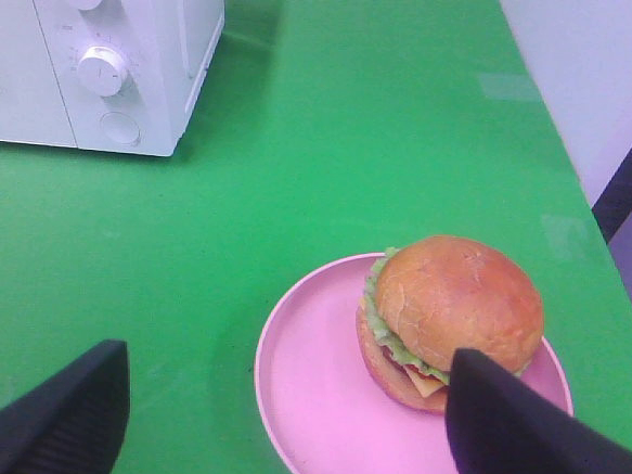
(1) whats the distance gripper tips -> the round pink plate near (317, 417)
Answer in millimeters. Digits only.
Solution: 261
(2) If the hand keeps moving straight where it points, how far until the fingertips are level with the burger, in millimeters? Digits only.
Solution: 173
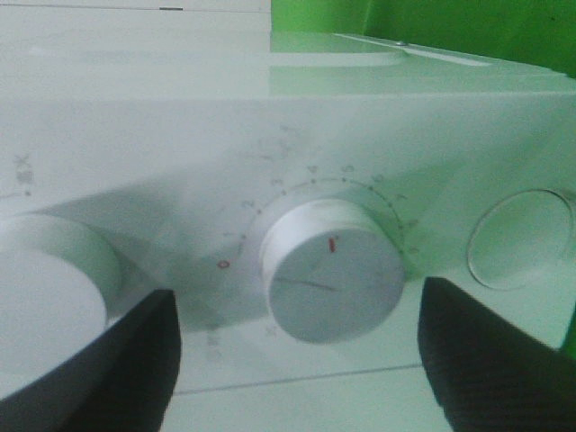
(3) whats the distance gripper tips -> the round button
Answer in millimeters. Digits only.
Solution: 70
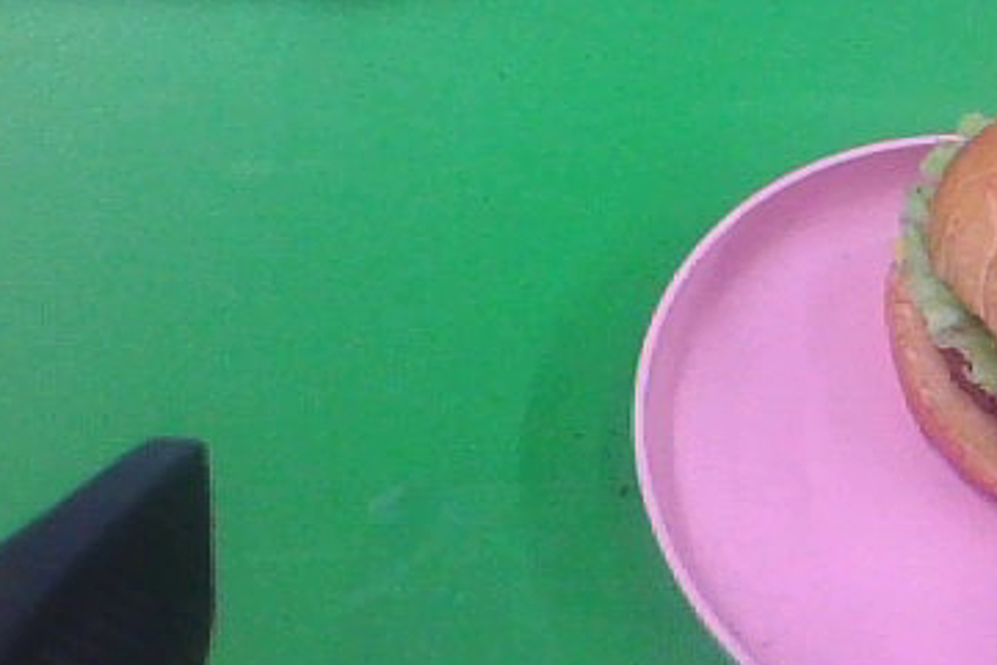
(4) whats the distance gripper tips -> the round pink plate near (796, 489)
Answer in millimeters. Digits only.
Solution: 281
